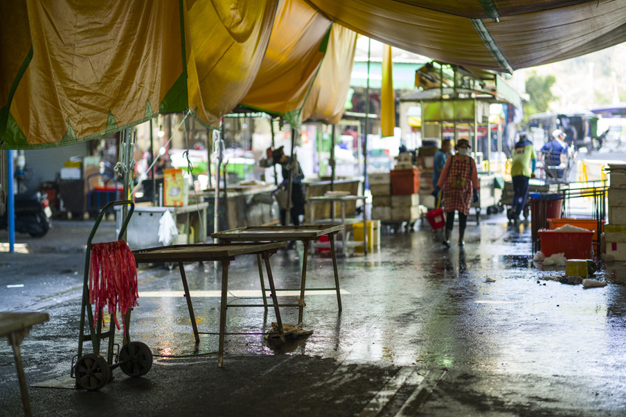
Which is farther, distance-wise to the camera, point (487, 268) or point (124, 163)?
point (487, 268)

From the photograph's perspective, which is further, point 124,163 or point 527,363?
point 124,163

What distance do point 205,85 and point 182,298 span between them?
2.72 metres

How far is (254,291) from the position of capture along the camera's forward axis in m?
8.89

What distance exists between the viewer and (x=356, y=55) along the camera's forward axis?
99.7 feet

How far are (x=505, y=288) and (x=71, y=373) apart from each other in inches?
219

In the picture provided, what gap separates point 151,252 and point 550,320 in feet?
12.7

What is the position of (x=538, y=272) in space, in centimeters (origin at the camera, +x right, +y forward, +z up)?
(321, 981, -91)

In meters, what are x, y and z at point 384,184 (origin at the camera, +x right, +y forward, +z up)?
(1.68, 16.16, 0.57)

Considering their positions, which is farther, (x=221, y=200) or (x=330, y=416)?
(x=221, y=200)

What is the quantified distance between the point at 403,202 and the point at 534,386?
11.5 metres

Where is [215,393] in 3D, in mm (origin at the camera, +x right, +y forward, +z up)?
(-669, 4686, -1270)

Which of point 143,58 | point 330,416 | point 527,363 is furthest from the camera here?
point 143,58

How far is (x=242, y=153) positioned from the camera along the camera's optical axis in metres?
24.8

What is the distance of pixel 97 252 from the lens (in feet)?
15.6

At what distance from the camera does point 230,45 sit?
7458 millimetres

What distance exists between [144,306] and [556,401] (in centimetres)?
510

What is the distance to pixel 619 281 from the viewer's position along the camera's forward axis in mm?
8721

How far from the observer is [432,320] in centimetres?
687

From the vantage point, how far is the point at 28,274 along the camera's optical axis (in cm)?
1080

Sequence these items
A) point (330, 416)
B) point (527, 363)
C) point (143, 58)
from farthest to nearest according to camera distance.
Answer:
point (143, 58), point (527, 363), point (330, 416)

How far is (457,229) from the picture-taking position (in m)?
16.9

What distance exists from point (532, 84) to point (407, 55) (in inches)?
744
